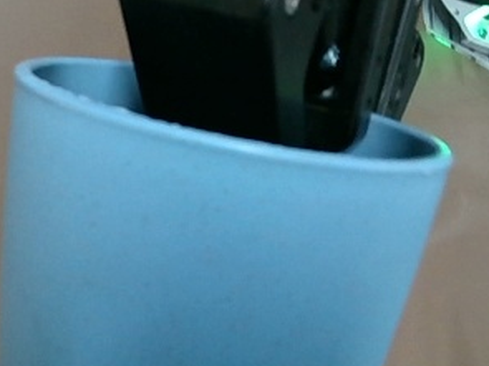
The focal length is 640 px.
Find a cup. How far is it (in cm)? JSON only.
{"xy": [206, 284], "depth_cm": 9.9}
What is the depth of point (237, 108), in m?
0.131
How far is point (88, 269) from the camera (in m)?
0.102
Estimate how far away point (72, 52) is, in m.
0.580
